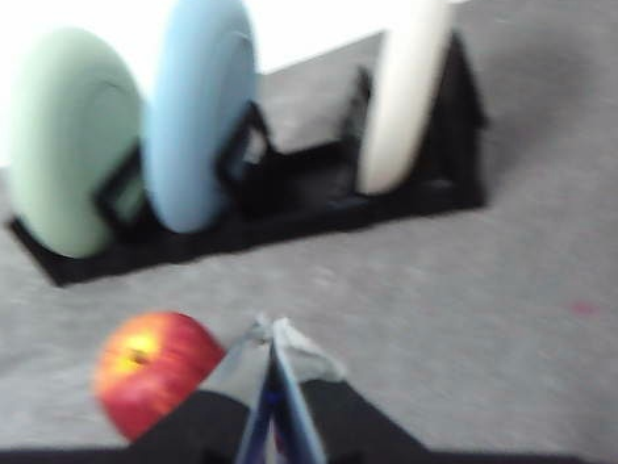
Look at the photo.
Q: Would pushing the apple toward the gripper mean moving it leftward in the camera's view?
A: no
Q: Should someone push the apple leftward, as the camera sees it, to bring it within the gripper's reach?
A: no
